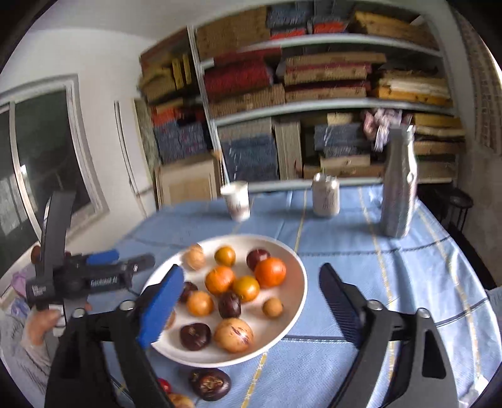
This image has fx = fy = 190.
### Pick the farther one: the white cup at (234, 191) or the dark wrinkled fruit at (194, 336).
white cup

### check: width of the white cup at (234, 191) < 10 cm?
Yes

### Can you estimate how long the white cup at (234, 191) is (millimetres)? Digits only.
108

